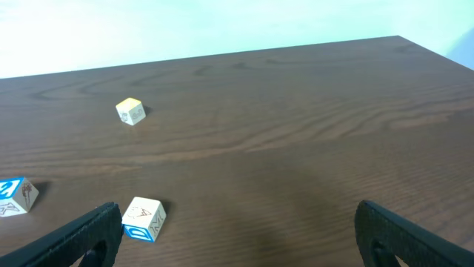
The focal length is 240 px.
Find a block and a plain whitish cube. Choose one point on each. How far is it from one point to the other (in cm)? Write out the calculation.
Block: pixel (18, 192), depth ≈ 26.5 cm
Plain whitish cube: pixel (130, 110), depth ≈ 37.9 cm
Offset across the image ≈ 12.7 cm
Depth offset = 37.9 − 26.5 = 11.4 cm
Straight-line distance = √(offset across the image² + depth offset²) = √(12.7² + 11.4²) = 17.1 cm
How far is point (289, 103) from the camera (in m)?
0.422
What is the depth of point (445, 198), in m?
0.267
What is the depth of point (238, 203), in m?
0.274
